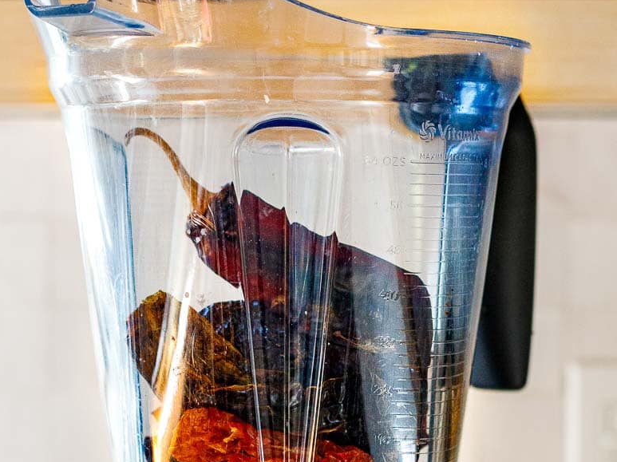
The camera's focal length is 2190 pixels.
Tip to tip, the dried chile pepper located at (357,306) measures about 14.8 cm.
To fit around the dried chile pepper located at (357,306), the fingers should spread 6.1 cm.
Measured in 3D, the distance from the dried chile pepper located at (357,306) to the clear plastic blender jar located at (275,288) is 3.0 cm.
